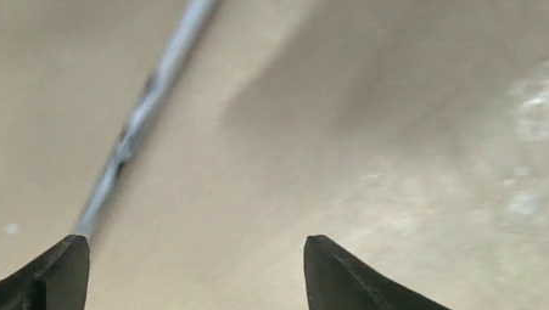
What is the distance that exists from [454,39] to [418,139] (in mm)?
32

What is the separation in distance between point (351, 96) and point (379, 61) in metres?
0.014

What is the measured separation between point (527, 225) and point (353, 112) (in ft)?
0.219

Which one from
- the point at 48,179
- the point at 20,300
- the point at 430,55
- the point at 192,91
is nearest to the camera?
the point at 20,300

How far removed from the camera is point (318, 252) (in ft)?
0.439

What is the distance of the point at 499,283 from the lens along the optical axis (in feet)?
0.627

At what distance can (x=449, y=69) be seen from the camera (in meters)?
0.170

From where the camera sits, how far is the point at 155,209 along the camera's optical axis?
0.712ft

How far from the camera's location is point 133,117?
0.203 m

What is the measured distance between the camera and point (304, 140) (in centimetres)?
19.0

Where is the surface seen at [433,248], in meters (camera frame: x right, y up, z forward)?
(0.055, -0.033, 0.193)

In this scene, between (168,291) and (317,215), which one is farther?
(168,291)

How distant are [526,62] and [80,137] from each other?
0.161 meters

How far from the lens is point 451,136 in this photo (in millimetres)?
177

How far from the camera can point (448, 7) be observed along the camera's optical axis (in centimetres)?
16.4

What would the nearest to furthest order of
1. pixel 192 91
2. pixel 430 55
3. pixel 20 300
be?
pixel 20 300 < pixel 430 55 < pixel 192 91

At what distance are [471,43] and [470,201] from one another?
0.169 ft

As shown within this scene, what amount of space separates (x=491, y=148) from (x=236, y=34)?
8.9cm

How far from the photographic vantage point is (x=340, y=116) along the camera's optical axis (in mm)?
184

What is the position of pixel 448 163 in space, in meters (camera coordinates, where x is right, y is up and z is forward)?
(0.055, -0.003, 0.180)

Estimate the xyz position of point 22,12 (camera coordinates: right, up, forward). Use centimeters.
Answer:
(-9.8, 5.6, 19.9)

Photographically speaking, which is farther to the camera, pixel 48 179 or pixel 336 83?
pixel 48 179

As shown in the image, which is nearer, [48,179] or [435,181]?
[435,181]
